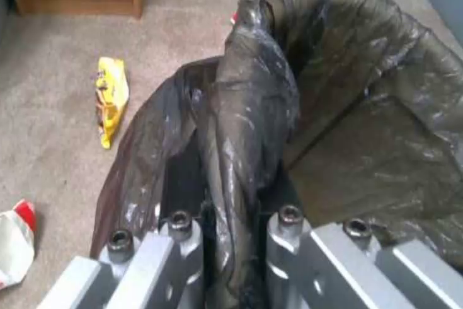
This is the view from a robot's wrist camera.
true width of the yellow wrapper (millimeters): 77
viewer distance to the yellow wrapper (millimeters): 803
